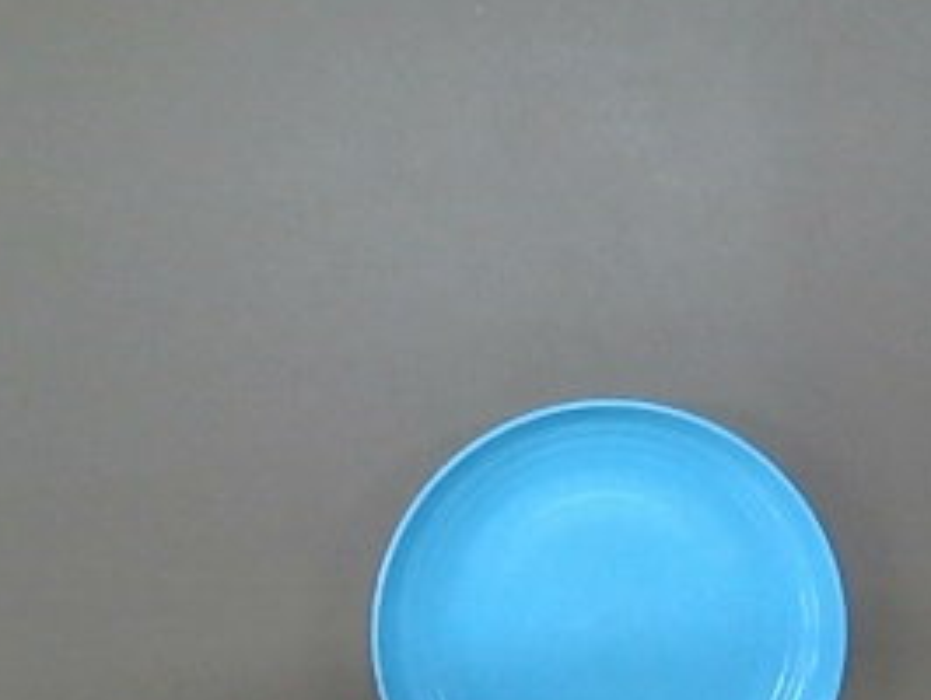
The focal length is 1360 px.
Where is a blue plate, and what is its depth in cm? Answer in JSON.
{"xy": [610, 610], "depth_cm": 58.4}
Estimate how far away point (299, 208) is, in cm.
56.9
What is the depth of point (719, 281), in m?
0.573
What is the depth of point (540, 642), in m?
0.585
